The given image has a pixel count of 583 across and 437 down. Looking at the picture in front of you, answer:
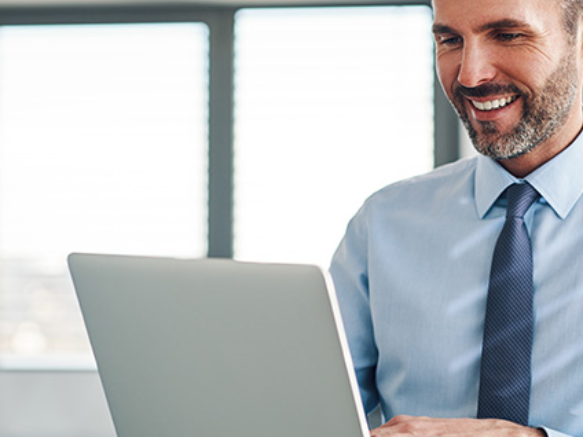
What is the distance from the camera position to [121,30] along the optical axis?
360 cm

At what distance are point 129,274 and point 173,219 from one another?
2.81 meters

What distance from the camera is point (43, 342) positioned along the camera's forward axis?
12.0 feet

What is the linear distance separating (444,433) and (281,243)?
9.04 ft

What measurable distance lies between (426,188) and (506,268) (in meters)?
0.20

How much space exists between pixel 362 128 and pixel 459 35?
2.49m

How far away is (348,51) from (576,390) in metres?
2.70

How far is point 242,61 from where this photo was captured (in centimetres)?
353

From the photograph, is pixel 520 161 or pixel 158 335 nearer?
pixel 158 335

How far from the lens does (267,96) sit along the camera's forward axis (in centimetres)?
351

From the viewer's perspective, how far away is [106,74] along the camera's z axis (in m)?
3.62

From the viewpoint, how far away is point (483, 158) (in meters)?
1.06

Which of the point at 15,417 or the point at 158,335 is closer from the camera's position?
the point at 158,335

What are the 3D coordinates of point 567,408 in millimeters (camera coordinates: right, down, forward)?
(291, 202, 905)

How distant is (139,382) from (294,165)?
2.72 m

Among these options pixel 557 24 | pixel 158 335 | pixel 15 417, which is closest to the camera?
pixel 158 335

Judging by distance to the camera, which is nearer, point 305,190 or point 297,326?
point 297,326

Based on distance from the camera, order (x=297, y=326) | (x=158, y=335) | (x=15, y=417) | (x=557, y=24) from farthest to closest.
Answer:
(x=15, y=417), (x=557, y=24), (x=158, y=335), (x=297, y=326)

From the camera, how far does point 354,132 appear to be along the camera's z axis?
137 inches

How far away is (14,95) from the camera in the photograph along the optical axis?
369 centimetres

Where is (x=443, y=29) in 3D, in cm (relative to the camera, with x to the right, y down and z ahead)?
(17, -22, 99)

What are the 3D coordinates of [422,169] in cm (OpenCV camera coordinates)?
(52, -19, 344)

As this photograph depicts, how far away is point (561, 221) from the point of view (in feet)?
3.22
